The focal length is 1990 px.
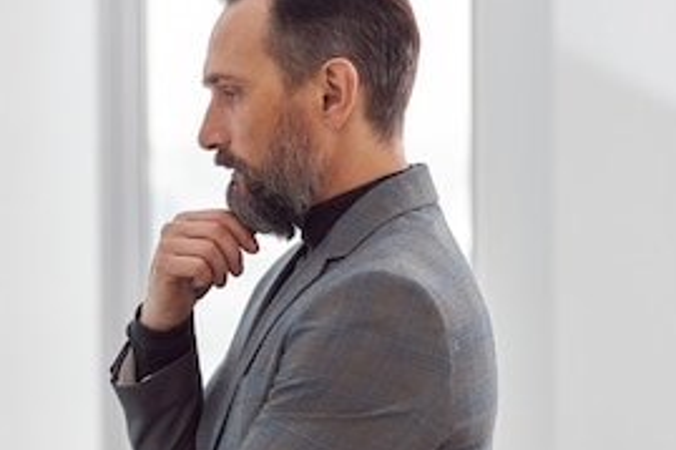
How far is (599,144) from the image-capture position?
4.27m

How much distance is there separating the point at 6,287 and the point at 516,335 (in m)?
1.16

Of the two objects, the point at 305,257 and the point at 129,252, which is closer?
the point at 305,257

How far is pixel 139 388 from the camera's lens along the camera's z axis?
1.96 m

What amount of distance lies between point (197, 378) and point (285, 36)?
0.36 metres

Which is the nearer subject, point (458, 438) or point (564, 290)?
point (458, 438)

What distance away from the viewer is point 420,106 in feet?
14.6

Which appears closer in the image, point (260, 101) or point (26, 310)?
point (260, 101)

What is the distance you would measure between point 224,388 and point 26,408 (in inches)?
79.7

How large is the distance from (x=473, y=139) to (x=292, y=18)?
8.40 feet

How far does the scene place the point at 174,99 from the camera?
180 inches

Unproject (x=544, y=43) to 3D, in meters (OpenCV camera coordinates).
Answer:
(0.44, -0.38, 4.28)

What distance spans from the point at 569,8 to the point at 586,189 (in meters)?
0.38

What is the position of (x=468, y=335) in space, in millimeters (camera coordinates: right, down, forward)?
(120, 102, 1833)

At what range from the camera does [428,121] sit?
14.6 ft

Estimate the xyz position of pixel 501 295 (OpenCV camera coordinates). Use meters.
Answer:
(0.35, 0.15, 4.35)

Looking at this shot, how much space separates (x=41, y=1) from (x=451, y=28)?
0.95m

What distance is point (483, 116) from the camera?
4.38m

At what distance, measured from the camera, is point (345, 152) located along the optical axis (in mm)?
1924

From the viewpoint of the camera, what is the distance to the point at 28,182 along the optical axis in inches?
155

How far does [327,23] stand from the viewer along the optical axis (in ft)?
6.24
